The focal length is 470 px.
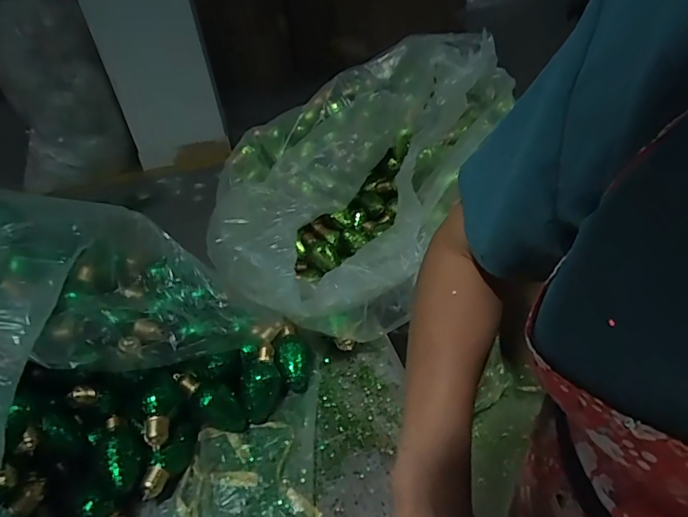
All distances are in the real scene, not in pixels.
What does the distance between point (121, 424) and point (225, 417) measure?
117 millimetres

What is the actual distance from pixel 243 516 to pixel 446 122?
58.7 centimetres

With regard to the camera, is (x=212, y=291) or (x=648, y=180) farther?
(x=212, y=291)

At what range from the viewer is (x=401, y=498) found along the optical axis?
0.990 ft

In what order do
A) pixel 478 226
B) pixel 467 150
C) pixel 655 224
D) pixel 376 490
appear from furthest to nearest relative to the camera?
pixel 467 150
pixel 376 490
pixel 478 226
pixel 655 224

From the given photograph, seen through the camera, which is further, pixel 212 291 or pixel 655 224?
pixel 212 291

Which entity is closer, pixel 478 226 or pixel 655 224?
pixel 655 224

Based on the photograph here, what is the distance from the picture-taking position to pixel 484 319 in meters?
0.353

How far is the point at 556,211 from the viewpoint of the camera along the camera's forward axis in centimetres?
27.8

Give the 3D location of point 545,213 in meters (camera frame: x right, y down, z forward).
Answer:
(0.123, -0.027, 0.283)

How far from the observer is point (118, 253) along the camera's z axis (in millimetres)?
637

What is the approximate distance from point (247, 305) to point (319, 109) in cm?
49.6

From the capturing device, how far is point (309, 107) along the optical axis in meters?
0.955

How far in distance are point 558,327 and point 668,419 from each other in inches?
2.40

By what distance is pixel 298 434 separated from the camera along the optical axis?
56.8 cm

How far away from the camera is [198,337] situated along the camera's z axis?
550 mm

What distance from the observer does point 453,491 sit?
297 mm

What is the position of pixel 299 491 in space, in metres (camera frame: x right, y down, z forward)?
(-0.049, 0.257, 0.516)

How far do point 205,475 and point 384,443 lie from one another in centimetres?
21.0

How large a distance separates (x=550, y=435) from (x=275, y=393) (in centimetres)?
34.8

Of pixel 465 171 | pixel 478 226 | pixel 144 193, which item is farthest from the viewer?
pixel 144 193

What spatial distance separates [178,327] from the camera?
1.795ft

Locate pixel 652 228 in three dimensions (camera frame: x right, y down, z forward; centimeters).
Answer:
(13.1, -1.3, 19.9)
